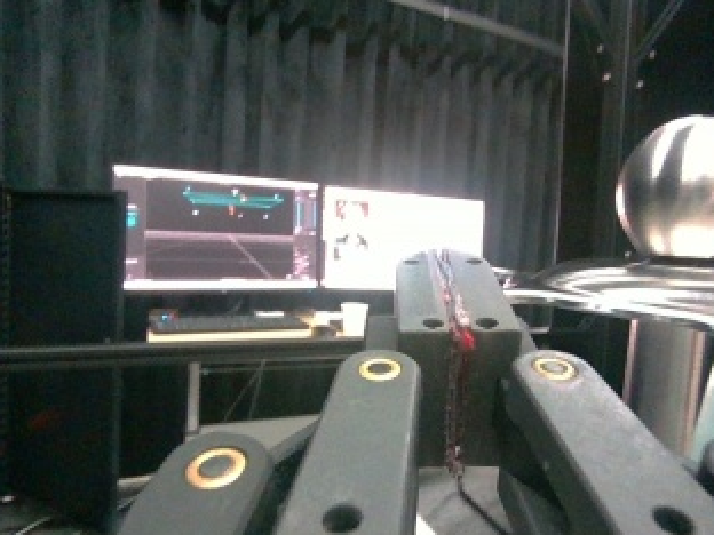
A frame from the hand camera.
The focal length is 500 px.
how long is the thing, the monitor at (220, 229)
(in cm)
55.3 cm.

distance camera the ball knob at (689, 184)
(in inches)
4.5 in.

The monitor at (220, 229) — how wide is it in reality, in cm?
34.4 cm.

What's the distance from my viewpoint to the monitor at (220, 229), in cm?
149.8 cm.

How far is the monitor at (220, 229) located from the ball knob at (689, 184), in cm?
150.6 cm.

